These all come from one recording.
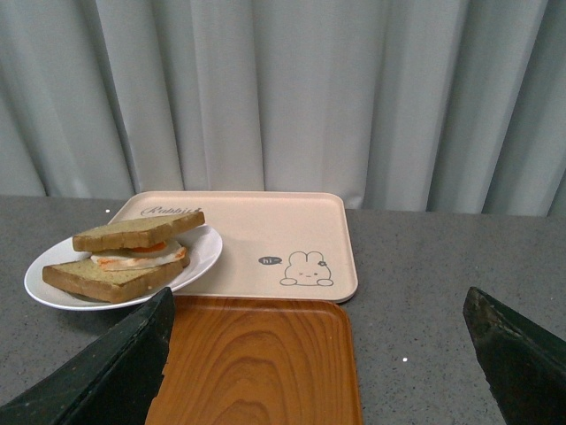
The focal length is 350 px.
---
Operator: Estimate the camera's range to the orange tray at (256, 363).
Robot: Around 35.0 cm.
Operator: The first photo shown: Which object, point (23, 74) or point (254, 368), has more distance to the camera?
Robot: Point (23, 74), by depth.
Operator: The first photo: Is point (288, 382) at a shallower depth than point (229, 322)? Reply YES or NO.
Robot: YES
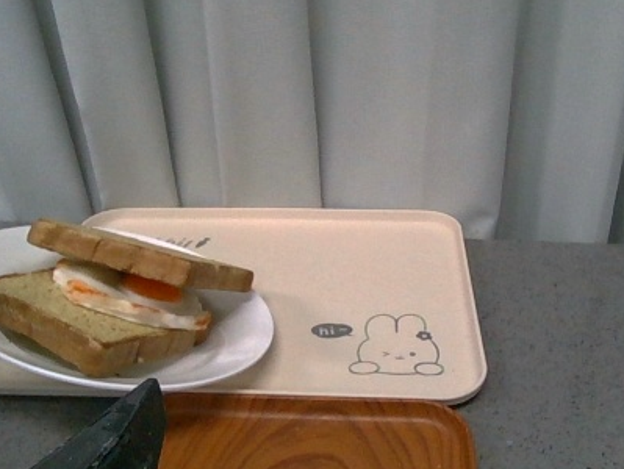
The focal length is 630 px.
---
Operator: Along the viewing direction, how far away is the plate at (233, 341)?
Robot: Maybe 47.3 cm.
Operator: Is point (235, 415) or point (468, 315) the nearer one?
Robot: Point (235, 415) is nearer.
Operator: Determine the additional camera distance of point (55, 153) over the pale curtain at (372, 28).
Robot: 9.5 cm farther.
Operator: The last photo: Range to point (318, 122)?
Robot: That's 59.8 cm.
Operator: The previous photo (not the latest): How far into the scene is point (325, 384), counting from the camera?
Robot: Point (325, 384) sits about 32.9 cm away.
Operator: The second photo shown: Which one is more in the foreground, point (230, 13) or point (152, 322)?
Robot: Point (152, 322) is nearer.
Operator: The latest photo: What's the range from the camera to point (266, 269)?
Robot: About 57.3 cm from the camera.
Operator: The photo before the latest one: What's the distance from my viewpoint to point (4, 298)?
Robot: I'd say 43.4 cm.
